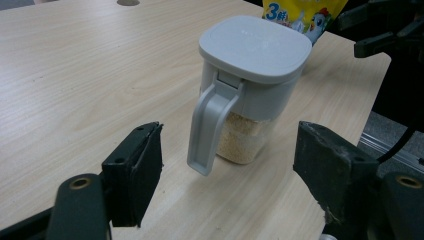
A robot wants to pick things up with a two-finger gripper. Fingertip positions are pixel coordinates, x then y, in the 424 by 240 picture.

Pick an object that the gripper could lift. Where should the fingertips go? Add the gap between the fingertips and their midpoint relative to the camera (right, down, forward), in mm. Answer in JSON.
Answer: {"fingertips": [[195, 61], [295, 106]], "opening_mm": 90, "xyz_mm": [24, -30, 173]}

